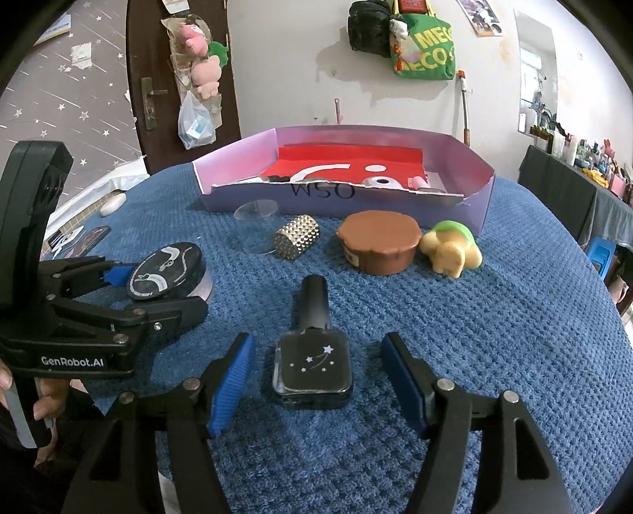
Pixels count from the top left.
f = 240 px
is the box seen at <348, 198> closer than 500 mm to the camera yes
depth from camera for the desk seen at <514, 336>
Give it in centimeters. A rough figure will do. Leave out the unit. 11
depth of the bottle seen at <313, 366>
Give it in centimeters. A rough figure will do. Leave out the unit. 10
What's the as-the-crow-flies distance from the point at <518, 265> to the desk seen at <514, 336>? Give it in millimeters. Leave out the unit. 86
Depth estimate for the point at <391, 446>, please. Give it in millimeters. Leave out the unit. 81
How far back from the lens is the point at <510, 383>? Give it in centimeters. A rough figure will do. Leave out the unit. 9
